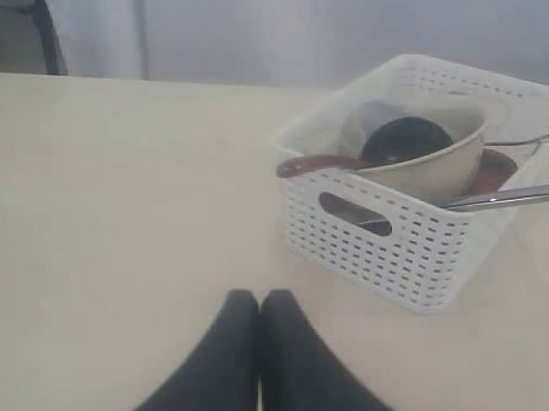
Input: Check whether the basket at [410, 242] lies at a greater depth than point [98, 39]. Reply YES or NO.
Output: NO
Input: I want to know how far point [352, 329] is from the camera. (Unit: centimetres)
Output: 38.7
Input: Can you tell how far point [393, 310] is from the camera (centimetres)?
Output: 40.3
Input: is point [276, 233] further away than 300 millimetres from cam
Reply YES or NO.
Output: YES
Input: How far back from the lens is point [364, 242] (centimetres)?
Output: 40.1
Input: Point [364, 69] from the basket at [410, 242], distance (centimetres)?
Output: 60.7
